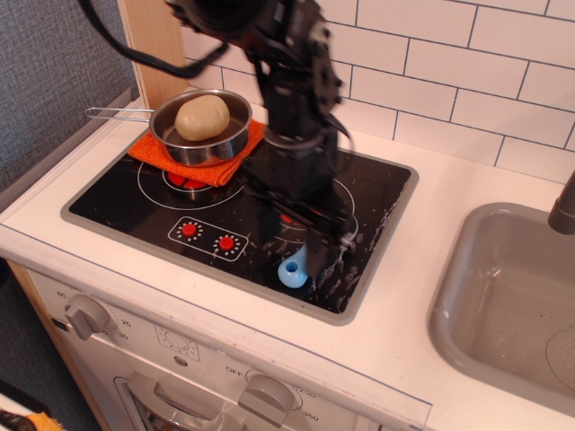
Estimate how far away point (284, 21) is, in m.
0.280
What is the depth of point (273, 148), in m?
0.370
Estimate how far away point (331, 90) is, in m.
0.351
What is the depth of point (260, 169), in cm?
40.9
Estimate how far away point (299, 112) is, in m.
0.340
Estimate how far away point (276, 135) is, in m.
0.359
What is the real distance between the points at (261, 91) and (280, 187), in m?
0.070
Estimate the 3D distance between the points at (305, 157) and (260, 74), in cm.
6.2
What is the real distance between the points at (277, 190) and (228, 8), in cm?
16.9
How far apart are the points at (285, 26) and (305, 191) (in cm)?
13.1
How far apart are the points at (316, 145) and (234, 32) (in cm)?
13.6
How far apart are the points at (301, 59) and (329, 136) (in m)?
0.084
